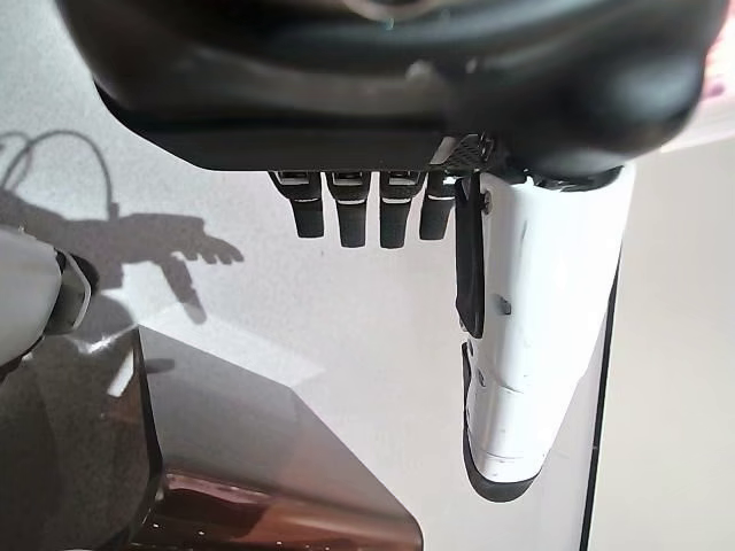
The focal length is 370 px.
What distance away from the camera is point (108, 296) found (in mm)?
512

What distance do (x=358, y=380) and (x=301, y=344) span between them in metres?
0.154

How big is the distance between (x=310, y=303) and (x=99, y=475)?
1.266ft

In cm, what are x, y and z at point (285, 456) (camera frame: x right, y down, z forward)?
(-8.7, 17.6, 34.9)

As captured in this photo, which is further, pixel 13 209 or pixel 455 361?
pixel 455 361

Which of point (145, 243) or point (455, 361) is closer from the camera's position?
point (145, 243)

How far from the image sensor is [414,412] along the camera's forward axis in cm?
84.5

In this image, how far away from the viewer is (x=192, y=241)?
583 millimetres

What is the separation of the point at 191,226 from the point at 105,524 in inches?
16.58

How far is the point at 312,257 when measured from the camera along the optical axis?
2.345 feet

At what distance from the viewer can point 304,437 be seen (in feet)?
1.448

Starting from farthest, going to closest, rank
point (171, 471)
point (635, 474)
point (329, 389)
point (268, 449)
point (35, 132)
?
point (635, 474) → point (329, 389) → point (35, 132) → point (268, 449) → point (171, 471)

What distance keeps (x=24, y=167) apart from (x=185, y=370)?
1.098 feet

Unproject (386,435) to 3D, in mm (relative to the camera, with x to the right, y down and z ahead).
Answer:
(20, 355, 792)

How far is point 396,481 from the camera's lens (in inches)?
31.64

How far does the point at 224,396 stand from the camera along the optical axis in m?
0.422

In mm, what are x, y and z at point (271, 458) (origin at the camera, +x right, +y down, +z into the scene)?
(-93, 166, 326)

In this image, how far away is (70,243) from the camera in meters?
0.491

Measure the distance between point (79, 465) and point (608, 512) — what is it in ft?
4.432

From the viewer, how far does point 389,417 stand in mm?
802

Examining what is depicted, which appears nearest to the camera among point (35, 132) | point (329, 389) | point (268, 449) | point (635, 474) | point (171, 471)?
point (171, 471)

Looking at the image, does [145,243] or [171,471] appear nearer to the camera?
[171,471]

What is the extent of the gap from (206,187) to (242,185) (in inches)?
2.39
